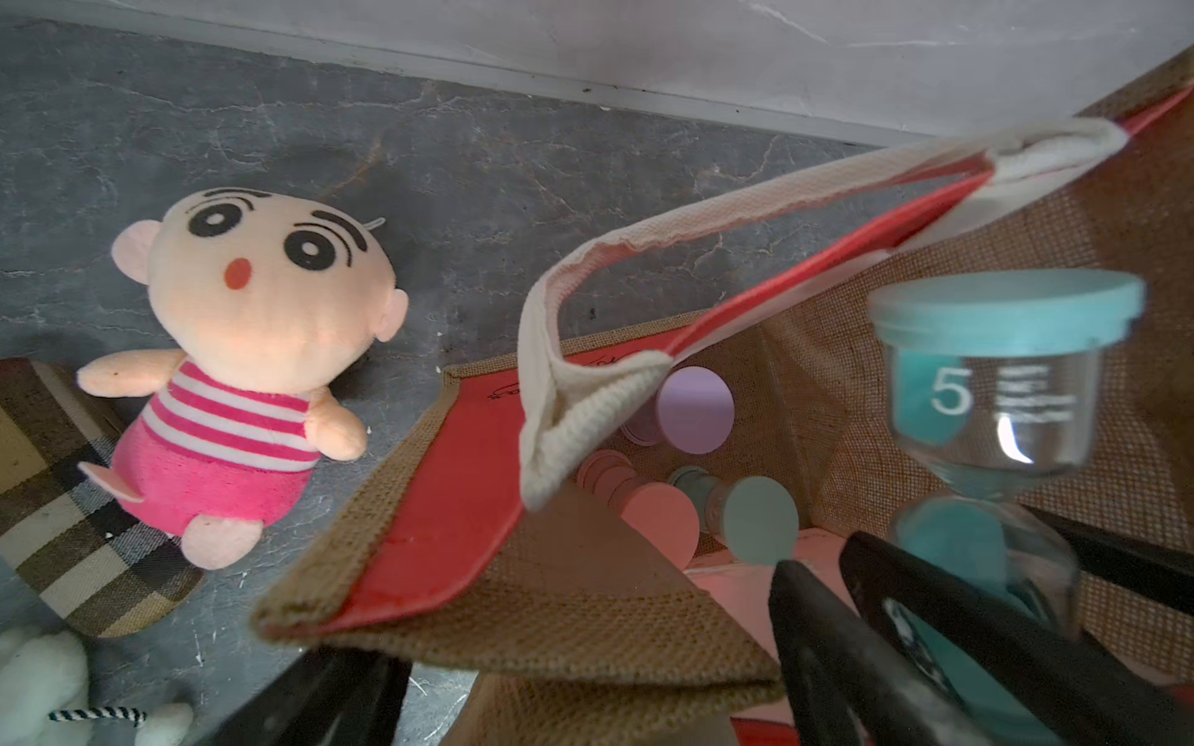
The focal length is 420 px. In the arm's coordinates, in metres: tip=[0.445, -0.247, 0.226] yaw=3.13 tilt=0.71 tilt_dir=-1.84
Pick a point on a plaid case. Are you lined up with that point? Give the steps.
Plaid case: at (101, 566)
Going straight down, the gripper lands at: (533, 501)
Error right in the image ≈ -0.225 m
Error up in the image ≈ -0.023 m
Image right, in the arm's axes = (cos(yaw), sin(yaw)) = (cos(3.13), sin(3.13)) = (-1.000, 0.012)
Image up, in the arm's axes = (-sin(yaw), cos(yaw)) = (-0.012, -1.000)
Move = error right × image right + error up × image up = -0.225 × (-1.000, 0.012) + (-0.023) × (-0.012, -1.000) = (0.225, 0.020) m
Target = tip + move = (0.445, -0.247) + (0.225, 0.020) = (0.670, -0.227) m
Distance to move = √(0.225² + 0.020²) = 0.226 m
Lined up (within 0.02 m)? 0.226 ≥ 0.02, so no
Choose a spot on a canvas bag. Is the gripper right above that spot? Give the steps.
Canvas bag: at (404, 584)
Going straight down, the gripper lands at: (533, 501)
Error right in the image ≈ -0.037 m
Error up in the image ≈ 0.010 m, ignoring height (the point only appears below the landing spot because of the viewpoint)
Image right, in the arm's axes = (cos(yaw), sin(yaw)) = (cos(3.13), sin(3.13)) = (-1.000, 0.012)
Image up, in the arm's axes = (-sin(yaw), cos(yaw)) = (-0.012, -1.000)
Move = error right × image right + error up × image up = -0.037 × (-1.000, 0.012) + 0.010 × (-0.012, -1.000) = (0.037, -0.010) m
Target = tip + move = (0.445, -0.247) + (0.037, -0.010) = (0.482, -0.257) m
Distance to move = √(0.037² + (-0.010)²) = 0.038 m
Lined up (within 0.02 m)? 0.038 ≥ 0.02, so no
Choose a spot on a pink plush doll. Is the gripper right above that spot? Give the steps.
Pink plush doll: at (267, 275)
Going straight down, the gripper lands at: (533, 501)
Error right in the image ≈ -0.137 m
Error up in the image ≈ 0.109 m
Image right, in the arm's axes = (cos(yaw), sin(yaw)) = (cos(3.13), sin(3.13)) = (-1.000, 0.012)
Image up, in the arm's axes = (-sin(yaw), cos(yaw)) = (-0.012, -1.000)
Move = error right × image right + error up × image up = -0.137 × (-1.000, 0.012) + 0.109 × (-0.012, -1.000) = (0.136, -0.111) m
Target = tip + move = (0.445, -0.247) + (0.136, -0.111) = (0.581, -0.358) m
Distance to move = √(0.136² + (-0.111)²) = 0.176 m
Lined up (within 0.02 m)? 0.176 ≥ 0.02, so no
